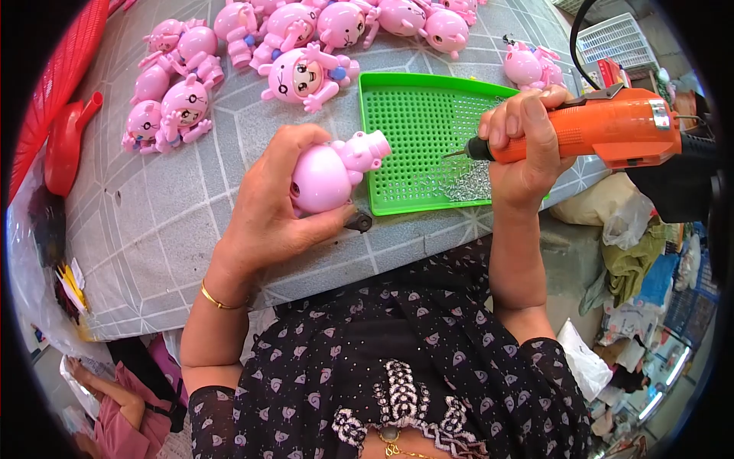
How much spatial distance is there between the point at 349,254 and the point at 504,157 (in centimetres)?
18.4

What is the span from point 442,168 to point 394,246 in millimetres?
103

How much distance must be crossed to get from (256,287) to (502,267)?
296mm

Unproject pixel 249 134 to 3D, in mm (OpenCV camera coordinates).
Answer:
(-132, -106, 221)

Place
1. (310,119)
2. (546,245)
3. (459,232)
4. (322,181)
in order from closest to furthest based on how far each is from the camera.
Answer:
(322,181) < (310,119) < (459,232) < (546,245)

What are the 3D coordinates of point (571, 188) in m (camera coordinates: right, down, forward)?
(0.351, -0.073, 0.289)

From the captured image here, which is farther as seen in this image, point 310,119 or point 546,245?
point 546,245

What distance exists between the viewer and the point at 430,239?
0.268m

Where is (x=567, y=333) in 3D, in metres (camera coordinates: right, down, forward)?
(1.273, 0.661, 0.984)

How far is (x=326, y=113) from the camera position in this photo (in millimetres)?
230

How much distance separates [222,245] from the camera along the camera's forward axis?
17.7 centimetres

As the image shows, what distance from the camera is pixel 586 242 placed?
1.140 ft

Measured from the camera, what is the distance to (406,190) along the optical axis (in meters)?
0.248

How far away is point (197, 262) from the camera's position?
9.25 inches

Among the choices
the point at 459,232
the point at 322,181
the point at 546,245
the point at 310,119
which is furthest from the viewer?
the point at 546,245

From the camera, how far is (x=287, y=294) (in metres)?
0.256

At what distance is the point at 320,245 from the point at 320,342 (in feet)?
0.346

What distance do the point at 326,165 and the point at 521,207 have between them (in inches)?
6.49

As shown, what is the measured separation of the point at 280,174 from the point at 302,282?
14.4 cm

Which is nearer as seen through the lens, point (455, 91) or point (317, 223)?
point (317, 223)

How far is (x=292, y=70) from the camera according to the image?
0.550 ft

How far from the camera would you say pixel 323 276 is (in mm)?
258
